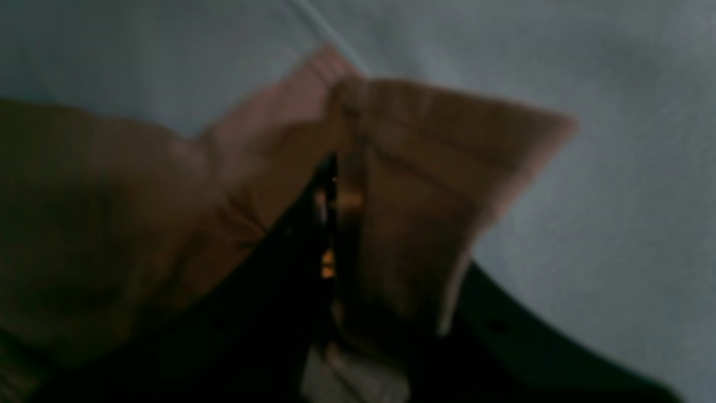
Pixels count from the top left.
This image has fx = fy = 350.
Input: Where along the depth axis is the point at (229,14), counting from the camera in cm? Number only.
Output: 19
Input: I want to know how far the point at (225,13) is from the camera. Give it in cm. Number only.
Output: 19
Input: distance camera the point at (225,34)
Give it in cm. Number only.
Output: 19
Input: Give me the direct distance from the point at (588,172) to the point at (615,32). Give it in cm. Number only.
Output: 6
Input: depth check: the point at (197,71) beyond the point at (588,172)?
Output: yes
